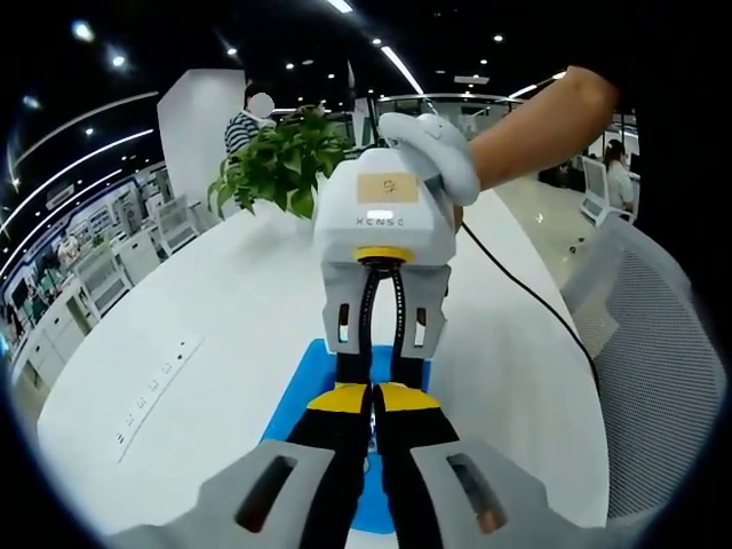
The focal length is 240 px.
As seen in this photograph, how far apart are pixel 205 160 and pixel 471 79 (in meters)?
5.57

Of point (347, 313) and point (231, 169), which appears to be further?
point (231, 169)

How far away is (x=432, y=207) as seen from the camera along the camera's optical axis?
0.305ft

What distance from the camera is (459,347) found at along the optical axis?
270 millimetres

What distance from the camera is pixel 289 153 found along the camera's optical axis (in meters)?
0.46

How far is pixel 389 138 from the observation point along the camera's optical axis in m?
0.10

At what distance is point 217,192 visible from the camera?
47.0cm

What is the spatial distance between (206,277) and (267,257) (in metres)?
0.18

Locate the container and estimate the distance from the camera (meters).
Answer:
(300,395), 0.203 meters

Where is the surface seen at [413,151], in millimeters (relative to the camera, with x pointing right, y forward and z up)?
(19, 99, 57)

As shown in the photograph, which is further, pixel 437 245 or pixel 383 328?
pixel 383 328

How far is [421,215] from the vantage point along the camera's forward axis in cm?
9.1

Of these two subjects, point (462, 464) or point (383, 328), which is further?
point (383, 328)

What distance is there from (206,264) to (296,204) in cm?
33.3

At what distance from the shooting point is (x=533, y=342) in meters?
0.25

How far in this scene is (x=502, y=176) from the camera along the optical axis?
0.19 metres

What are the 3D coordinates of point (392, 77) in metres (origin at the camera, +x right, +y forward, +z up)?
(0.483, 3.962, 4.350)

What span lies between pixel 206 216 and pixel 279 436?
2.91 metres
